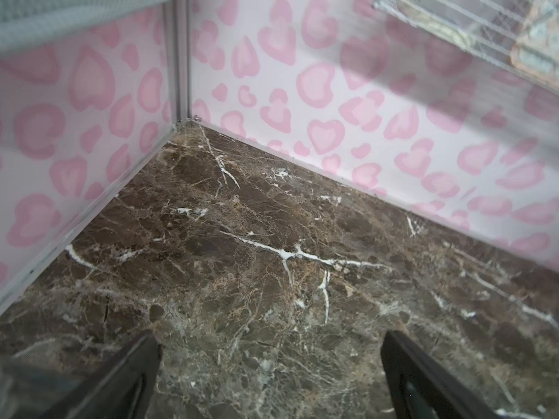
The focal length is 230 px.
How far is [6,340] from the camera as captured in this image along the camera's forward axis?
213 mm

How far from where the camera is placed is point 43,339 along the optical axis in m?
0.221

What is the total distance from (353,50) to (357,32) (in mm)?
21

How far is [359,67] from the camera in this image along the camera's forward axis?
0.386 meters

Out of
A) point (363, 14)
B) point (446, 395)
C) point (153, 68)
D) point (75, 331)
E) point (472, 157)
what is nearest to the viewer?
point (446, 395)

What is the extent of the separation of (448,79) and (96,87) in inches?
19.95

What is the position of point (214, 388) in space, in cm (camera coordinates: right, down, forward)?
(-6.6, 16.9, 23.5)

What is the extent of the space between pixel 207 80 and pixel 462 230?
1.909ft

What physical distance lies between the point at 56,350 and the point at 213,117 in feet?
1.409

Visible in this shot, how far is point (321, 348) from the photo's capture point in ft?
0.934

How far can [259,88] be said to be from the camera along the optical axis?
444 millimetres

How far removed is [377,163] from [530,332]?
346 mm

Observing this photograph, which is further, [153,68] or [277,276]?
[153,68]

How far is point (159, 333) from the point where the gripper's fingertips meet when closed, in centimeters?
21.3

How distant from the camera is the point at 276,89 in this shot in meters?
0.438

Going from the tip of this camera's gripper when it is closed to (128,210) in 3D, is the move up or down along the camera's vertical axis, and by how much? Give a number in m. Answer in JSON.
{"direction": "up", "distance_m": 0.048}

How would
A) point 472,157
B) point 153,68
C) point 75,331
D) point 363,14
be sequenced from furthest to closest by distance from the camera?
1. point 472,157
2. point 153,68
3. point 363,14
4. point 75,331

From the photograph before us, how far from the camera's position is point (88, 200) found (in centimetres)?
34.8

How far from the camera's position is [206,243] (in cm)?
32.6

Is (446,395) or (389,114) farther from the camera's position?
(389,114)

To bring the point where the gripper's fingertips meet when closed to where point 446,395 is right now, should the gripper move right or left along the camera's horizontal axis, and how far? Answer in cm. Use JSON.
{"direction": "right", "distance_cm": 5.1}

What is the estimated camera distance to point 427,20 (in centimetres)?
21.9

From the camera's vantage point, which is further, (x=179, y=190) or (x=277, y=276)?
(x=179, y=190)

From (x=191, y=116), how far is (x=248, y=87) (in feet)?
0.479

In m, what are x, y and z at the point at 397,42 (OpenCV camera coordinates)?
(0.176, -0.233, 0.355)

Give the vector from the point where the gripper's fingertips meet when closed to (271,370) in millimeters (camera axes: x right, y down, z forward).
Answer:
(-6, 115, 162)

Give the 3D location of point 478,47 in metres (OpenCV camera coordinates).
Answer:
(0.185, -0.142, 0.225)
